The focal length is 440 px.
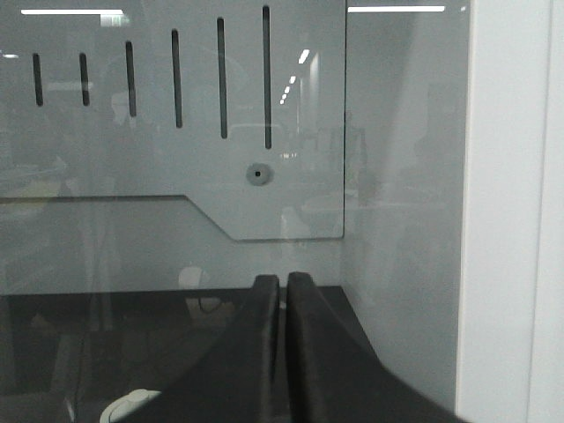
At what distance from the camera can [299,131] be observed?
3.184 ft

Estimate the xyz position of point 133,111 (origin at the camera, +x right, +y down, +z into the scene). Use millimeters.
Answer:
(-321, -186, 945)

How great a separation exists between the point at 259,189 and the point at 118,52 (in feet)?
1.365

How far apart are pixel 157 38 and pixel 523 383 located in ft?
2.880

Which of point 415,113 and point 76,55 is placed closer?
point 415,113

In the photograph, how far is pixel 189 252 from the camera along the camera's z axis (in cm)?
102.8

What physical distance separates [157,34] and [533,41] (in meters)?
0.806

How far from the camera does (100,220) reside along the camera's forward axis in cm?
100.4

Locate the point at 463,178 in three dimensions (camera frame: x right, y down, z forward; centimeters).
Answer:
(11.9, -1.2, 28.7)

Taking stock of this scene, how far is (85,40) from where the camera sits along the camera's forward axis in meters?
0.916

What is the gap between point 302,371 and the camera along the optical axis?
7.9 cm

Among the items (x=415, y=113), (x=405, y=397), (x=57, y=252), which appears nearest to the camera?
(x=405, y=397)

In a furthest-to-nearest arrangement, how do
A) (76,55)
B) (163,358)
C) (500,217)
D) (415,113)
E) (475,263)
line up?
(76,55) → (163,358) → (415,113) → (475,263) → (500,217)

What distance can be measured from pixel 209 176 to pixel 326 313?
89.6 cm

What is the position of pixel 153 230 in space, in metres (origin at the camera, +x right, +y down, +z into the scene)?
(-0.298, 0.077, 1.013)

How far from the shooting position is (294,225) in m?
1.013

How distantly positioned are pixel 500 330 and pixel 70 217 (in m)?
0.936

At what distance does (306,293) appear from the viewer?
0.113 meters

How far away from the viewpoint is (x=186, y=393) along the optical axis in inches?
2.72

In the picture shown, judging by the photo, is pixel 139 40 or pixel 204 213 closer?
pixel 139 40

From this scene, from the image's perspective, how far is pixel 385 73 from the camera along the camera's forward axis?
2.007 ft

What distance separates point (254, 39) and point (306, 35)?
0.366 ft

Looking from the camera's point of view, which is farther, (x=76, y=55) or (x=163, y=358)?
(x=76, y=55)
